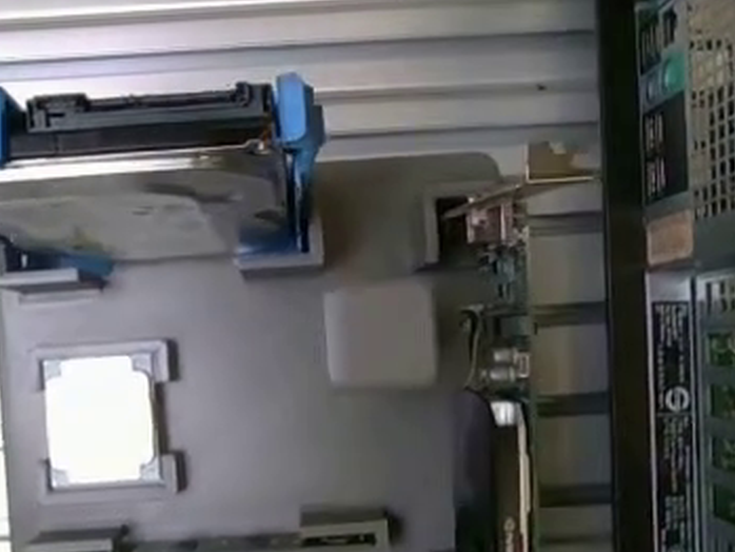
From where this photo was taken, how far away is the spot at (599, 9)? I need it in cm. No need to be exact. about 36 cm
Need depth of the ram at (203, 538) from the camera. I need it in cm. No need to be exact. about 34 cm
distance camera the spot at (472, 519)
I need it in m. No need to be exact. about 0.30 m
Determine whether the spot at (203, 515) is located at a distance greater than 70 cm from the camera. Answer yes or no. no
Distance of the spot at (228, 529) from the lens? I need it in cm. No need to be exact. about 34 cm
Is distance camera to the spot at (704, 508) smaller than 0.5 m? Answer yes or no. yes
